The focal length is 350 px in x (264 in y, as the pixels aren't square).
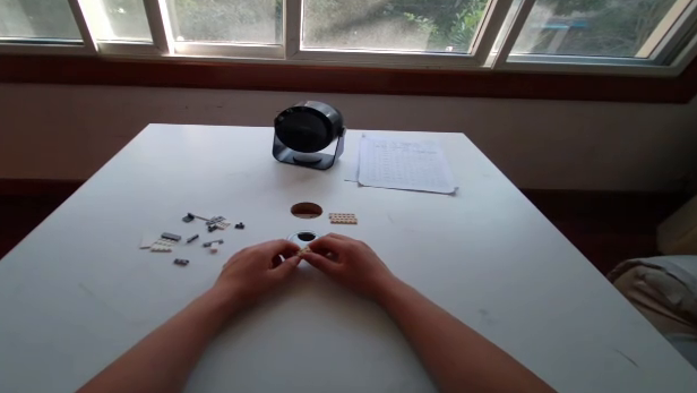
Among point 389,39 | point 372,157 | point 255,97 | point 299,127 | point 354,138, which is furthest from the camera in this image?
point 255,97

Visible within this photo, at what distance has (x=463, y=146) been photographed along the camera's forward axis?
3.232 feet

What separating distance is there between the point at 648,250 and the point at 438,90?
62.32 inches

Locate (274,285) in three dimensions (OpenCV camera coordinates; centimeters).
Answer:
(-9.9, 15.3, 46.5)

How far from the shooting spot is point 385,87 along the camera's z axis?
4.706ft

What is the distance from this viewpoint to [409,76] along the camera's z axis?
138.9 centimetres

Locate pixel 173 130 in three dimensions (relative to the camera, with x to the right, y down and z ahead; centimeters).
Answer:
(-49.7, -24.7, 93.2)

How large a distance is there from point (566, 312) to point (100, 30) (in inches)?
66.04

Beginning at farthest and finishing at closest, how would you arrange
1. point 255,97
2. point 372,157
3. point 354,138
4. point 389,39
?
point 255,97 → point 389,39 → point 354,138 → point 372,157

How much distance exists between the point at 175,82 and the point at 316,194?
3.721 ft

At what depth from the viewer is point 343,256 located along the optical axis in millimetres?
494

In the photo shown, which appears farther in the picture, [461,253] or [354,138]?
[354,138]

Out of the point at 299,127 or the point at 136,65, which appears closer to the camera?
the point at 299,127

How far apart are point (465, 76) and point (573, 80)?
468 millimetres

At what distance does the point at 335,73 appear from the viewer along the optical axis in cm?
132.2

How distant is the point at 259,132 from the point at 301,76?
20.28 inches

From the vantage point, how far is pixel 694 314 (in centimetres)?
101.9

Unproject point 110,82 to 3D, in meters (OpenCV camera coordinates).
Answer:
(-0.999, -0.637, 1.331)

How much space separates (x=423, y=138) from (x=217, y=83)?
934 mm

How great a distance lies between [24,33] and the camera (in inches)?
43.37

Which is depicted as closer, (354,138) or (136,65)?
(354,138)

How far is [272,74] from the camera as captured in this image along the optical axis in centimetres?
131.3

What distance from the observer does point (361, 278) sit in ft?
1.573
